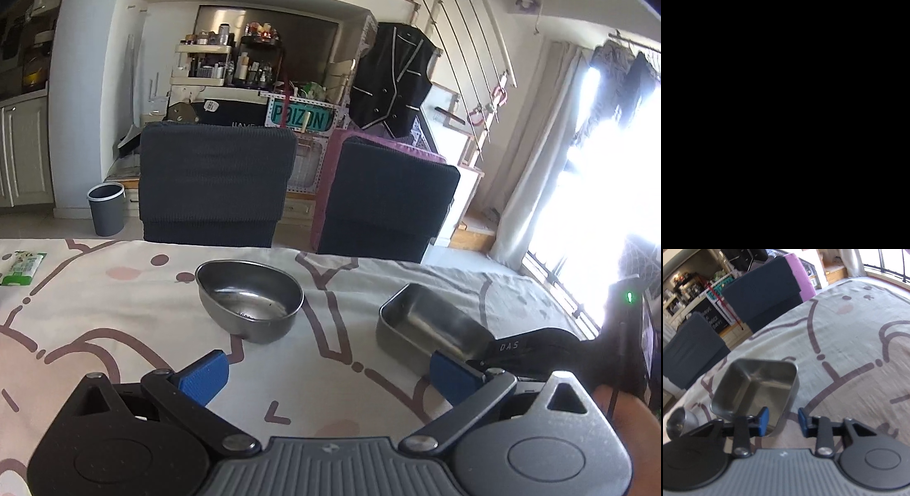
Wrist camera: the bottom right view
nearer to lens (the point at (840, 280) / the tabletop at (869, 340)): The tabletop at (869, 340)
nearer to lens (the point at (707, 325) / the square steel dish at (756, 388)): The square steel dish at (756, 388)
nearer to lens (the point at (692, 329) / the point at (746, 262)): The point at (692, 329)
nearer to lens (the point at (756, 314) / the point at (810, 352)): The point at (810, 352)
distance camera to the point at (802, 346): 9.6 inches
